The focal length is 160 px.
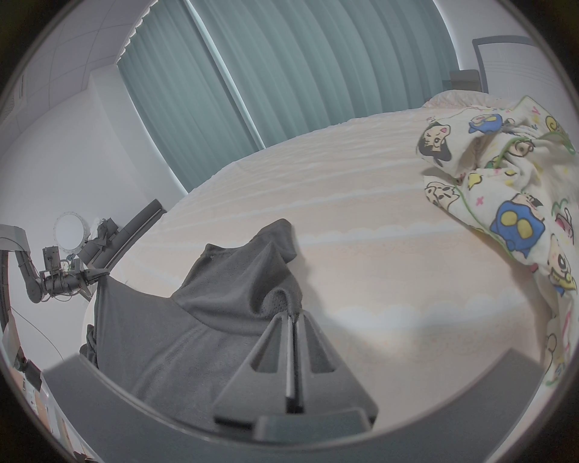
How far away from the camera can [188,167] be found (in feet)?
6.10

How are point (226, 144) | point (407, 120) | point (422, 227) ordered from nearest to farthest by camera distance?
point (422, 227)
point (407, 120)
point (226, 144)

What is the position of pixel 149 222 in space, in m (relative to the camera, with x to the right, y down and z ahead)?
(-1.828, -0.119, 1.613)

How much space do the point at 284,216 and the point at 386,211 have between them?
129 mm

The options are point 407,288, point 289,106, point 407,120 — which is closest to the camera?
point 407,288

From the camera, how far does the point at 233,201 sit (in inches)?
14.73

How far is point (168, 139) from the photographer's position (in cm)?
159.1

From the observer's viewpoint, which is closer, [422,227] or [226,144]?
[422,227]

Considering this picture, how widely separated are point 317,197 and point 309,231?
2.88 inches

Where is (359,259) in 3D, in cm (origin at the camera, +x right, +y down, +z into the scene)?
(5.7, 2.3, 12.0)

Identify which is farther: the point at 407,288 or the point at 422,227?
the point at 422,227

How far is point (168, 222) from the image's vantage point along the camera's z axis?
0.59m

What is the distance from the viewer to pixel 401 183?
168 mm

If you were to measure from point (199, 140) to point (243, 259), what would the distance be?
2037 mm

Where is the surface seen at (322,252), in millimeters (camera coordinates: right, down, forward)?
(31, 20, 142)

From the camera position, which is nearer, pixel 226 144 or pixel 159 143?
pixel 226 144

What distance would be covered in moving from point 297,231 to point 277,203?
0.313ft

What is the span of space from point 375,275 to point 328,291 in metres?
0.04

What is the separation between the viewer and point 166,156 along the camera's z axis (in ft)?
5.90

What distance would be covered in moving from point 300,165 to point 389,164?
21.3 cm

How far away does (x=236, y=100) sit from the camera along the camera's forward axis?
1.14 meters

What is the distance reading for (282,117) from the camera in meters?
1.16

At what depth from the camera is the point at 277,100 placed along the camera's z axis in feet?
3.51
